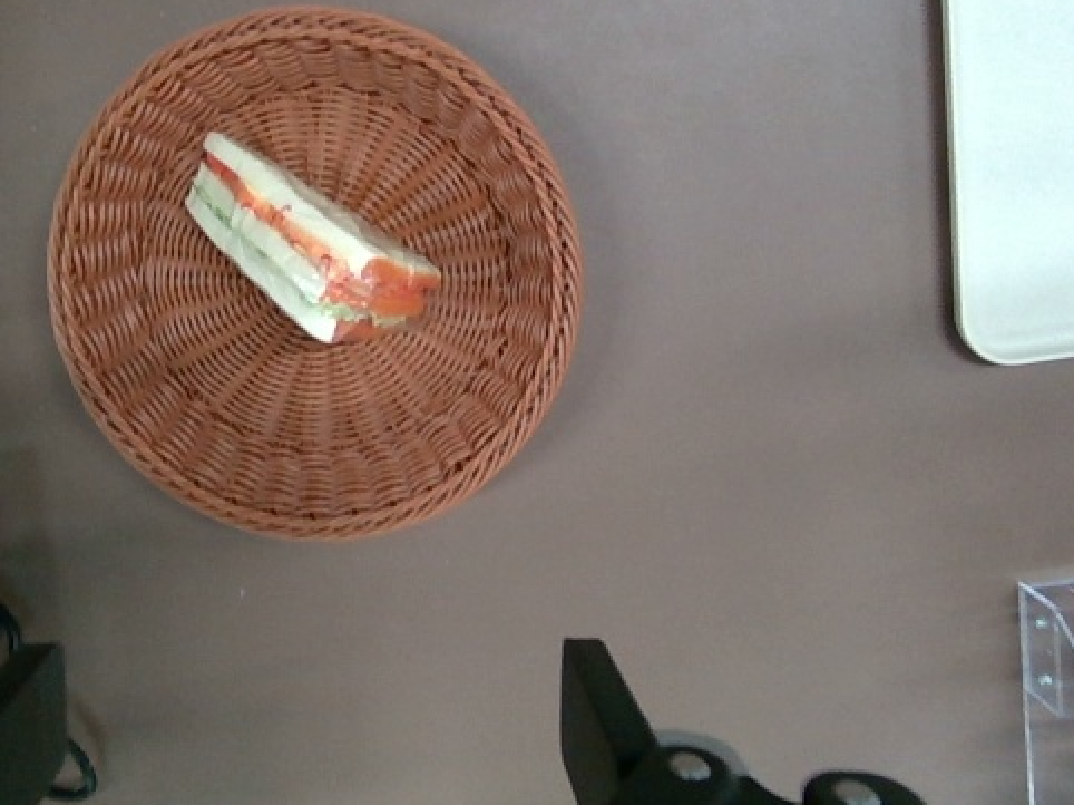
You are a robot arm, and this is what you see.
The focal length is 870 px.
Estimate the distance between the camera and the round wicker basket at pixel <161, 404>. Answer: Roughly 20 inches.
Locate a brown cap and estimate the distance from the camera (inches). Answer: I don't see any brown cap in this image.
